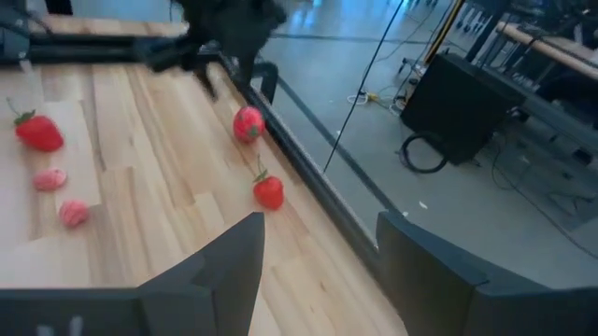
To help a person at the camera spot the small red tomato at (248, 124), should I tell them it's left or right of the red toy strawberry at (38, 133)? right
When the red toy strawberry at (38, 133) is pulled away from the small red tomato at (248, 124), which side of the red toy strawberry at (38, 133) goes last, right or left? right
